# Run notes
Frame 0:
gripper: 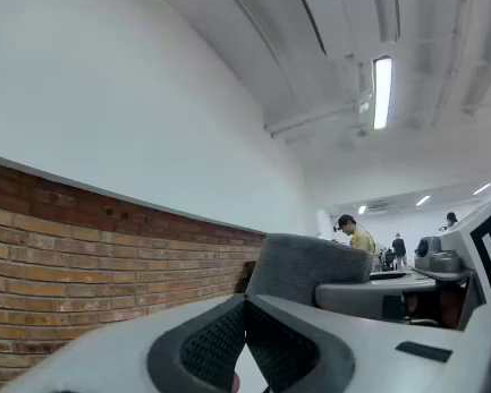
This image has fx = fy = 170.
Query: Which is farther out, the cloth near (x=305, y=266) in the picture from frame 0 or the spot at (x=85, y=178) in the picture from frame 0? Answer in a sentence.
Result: I think the spot at (x=85, y=178) in the picture from frame 0.
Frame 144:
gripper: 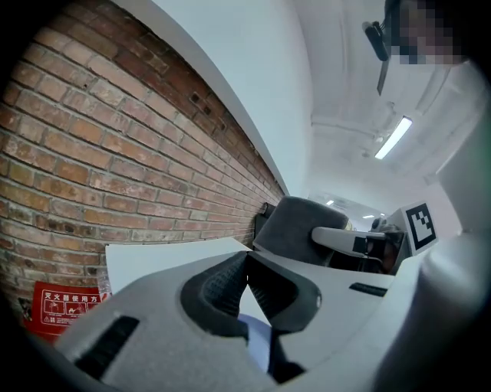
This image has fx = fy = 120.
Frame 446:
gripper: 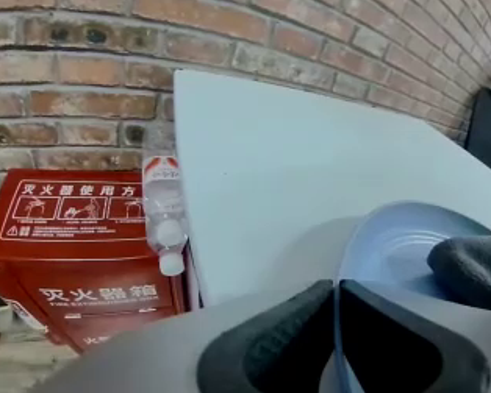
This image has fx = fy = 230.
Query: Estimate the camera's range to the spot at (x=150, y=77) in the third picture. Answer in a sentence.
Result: It's about 40.1 cm away.
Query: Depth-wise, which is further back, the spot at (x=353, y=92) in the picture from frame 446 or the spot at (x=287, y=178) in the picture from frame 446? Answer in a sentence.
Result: It would be the spot at (x=353, y=92) in the picture from frame 446.
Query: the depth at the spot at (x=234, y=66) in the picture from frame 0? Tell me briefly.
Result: Somewhere near 177.1 cm.
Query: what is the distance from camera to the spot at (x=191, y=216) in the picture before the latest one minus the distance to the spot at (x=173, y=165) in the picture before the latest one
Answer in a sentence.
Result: It's 14.9 cm deeper.
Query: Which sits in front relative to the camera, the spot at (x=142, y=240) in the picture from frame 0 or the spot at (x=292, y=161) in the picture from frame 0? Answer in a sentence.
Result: It looks like the spot at (x=142, y=240) in the picture from frame 0 is nearer.
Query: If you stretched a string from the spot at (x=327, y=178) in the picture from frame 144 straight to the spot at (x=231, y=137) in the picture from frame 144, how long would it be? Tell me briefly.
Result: Around 326.7 cm.
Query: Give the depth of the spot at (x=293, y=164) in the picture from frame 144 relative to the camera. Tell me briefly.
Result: Maybe 137.8 cm.
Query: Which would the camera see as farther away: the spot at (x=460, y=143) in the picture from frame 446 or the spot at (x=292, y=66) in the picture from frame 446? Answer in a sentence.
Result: That would be the spot at (x=460, y=143) in the picture from frame 446.
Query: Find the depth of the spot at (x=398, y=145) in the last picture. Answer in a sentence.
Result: It's roughly 39.0 cm from the lens.
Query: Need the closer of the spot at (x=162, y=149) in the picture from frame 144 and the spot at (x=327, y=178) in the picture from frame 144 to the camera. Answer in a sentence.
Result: That would be the spot at (x=162, y=149) in the picture from frame 144.
